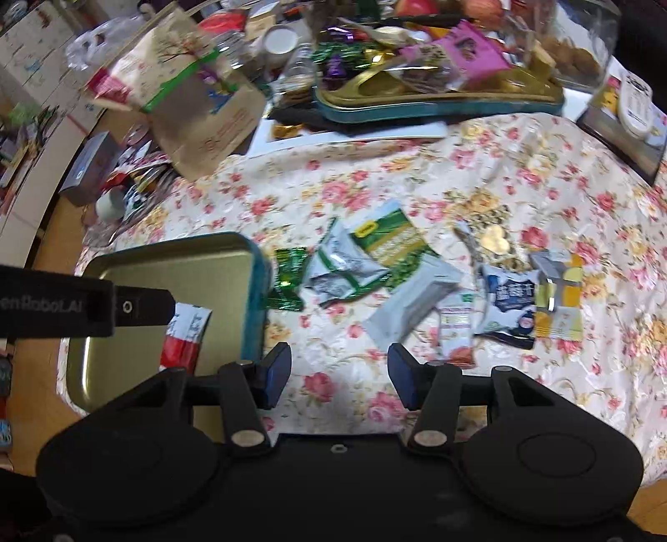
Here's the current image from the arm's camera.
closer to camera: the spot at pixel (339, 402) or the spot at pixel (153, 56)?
the spot at pixel (339, 402)
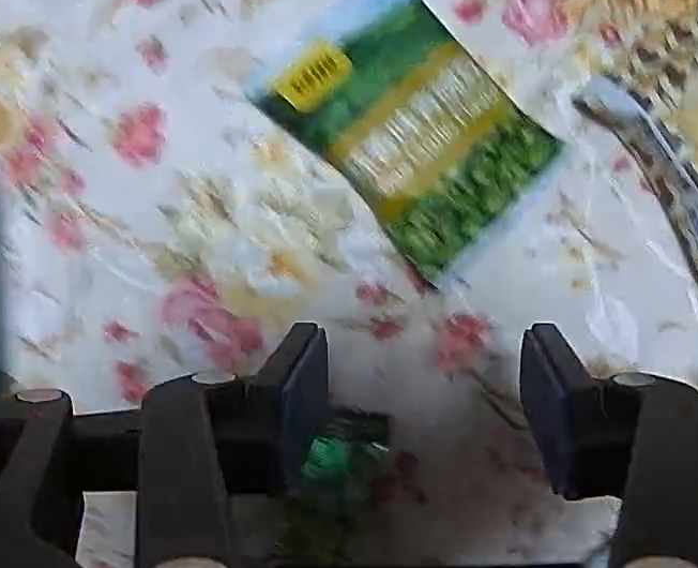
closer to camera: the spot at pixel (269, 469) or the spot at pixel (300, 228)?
the spot at pixel (269, 469)
